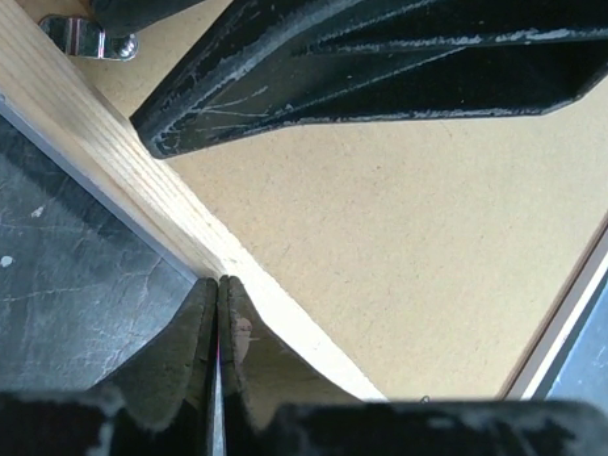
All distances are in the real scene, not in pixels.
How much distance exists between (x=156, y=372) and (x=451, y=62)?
0.075 m

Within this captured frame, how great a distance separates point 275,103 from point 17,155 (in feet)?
0.205

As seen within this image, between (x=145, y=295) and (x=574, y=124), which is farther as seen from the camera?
(x=574, y=124)

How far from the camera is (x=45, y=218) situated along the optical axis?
12.9 cm

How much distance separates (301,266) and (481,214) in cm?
11.5

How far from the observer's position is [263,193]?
168 millimetres

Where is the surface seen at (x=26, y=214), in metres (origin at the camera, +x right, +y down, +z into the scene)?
(-0.065, -0.003, 0.126)

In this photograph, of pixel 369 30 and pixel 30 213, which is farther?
pixel 30 213

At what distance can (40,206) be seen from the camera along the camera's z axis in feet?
0.419

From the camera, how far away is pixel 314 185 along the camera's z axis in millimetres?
183

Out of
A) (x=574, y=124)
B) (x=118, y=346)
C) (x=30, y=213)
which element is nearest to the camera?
(x=30, y=213)

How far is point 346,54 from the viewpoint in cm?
8.9

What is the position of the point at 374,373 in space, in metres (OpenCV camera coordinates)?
(0.029, 0.061, 0.247)

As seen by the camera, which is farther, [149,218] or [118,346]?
[118,346]

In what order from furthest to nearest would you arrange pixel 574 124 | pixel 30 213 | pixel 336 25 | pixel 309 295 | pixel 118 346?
pixel 574 124
pixel 309 295
pixel 118 346
pixel 30 213
pixel 336 25

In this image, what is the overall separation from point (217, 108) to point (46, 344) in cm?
8.6

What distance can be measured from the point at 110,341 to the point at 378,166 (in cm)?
10.8

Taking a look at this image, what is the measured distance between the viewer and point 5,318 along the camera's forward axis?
5.11 inches

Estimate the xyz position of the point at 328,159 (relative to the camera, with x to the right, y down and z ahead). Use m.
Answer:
(0.007, -0.022, 0.184)

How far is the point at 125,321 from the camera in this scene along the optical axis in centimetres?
15.6

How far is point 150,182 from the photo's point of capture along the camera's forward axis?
4.93 inches

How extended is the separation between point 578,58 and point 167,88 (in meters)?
0.070

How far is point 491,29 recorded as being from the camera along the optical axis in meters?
0.088
